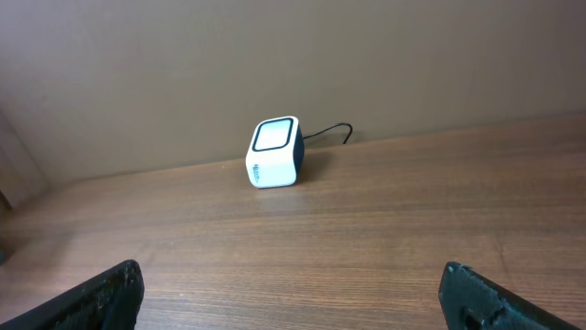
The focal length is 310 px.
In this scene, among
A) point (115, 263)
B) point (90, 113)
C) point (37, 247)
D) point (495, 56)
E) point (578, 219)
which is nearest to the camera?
point (578, 219)

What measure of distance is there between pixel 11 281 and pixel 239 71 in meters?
0.528

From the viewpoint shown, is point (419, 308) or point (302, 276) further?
point (302, 276)

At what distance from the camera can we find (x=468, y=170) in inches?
17.31

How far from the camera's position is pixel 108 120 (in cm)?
76.4

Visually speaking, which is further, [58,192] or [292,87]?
[58,192]

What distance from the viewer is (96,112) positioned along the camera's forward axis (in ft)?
2.492

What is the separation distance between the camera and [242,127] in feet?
2.237

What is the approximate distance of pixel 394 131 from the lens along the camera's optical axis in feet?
1.980

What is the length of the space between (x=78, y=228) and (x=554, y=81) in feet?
2.937

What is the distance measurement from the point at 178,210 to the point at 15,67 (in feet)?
1.981

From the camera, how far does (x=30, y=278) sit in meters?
0.487

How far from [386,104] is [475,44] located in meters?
0.169

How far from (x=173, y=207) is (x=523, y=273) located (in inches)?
20.81

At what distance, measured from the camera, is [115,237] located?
53.8 centimetres

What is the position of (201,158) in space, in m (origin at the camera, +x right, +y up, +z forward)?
(-0.223, 0.015, 0.752)

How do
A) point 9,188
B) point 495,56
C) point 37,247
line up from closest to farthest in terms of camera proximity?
point 495,56 < point 37,247 < point 9,188

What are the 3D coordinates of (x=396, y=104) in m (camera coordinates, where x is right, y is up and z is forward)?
(0.194, 0.113, 0.577)

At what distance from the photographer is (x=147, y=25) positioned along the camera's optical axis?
2.028 feet

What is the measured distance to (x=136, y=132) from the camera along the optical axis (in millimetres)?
760

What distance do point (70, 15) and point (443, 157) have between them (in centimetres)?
79.4

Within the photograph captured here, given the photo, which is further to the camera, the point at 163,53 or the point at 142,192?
the point at 142,192

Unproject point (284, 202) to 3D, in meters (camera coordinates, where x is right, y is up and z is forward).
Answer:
(-0.014, -0.060, 0.493)
